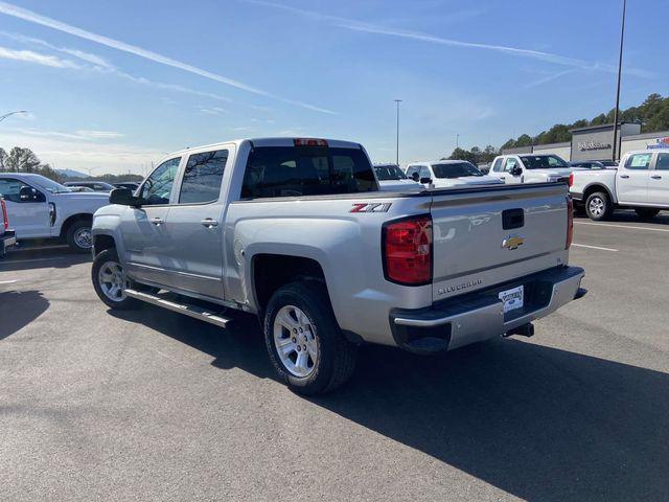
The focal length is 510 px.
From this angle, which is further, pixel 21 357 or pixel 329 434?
pixel 21 357

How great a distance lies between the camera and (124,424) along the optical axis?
356 cm

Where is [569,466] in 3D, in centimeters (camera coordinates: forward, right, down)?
(288, 133, 122)

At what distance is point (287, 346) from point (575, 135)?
71.8 metres

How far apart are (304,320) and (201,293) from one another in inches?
58.6

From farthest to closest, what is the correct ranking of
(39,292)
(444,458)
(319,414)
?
(39,292)
(319,414)
(444,458)

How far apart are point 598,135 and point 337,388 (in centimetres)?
6927

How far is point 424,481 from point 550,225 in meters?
2.26

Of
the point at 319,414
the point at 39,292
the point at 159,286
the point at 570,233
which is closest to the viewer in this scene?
the point at 319,414

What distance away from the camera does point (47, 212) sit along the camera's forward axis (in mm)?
11453

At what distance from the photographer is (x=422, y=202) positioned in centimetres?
306

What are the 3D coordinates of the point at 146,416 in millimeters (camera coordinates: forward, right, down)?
(3668, -1355, 1196)

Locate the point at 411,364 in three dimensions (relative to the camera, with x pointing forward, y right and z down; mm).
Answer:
(4484, 678, 1001)

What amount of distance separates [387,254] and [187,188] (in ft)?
8.87

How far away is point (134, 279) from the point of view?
19.9 ft

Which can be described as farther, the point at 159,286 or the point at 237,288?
the point at 159,286

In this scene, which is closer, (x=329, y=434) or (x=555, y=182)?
(x=329, y=434)

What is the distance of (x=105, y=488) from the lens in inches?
111

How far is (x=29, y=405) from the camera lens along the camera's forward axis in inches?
153

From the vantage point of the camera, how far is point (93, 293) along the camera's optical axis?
7703 mm

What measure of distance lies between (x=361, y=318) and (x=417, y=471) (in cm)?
96

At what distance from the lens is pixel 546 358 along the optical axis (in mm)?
4516

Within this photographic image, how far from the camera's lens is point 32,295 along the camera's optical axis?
7.65m
